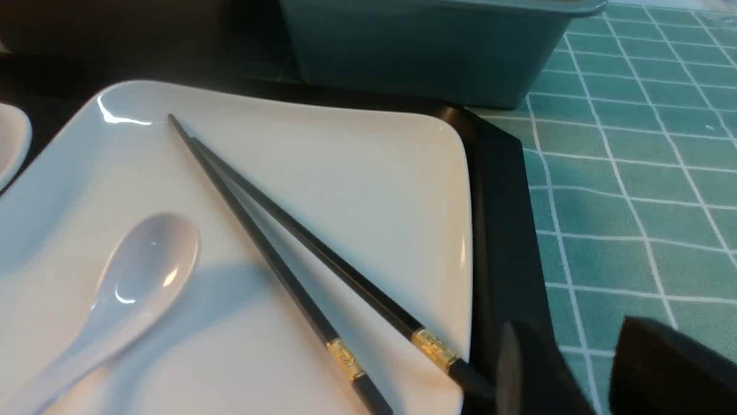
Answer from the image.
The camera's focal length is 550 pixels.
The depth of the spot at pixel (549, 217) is 33.5 cm.
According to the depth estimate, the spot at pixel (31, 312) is 25.7 cm from the camera.
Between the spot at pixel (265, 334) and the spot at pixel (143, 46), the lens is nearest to the spot at pixel (265, 334).
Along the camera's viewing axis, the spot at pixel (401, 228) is 30.0 cm out.
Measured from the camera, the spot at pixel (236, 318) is 26.0 cm away.
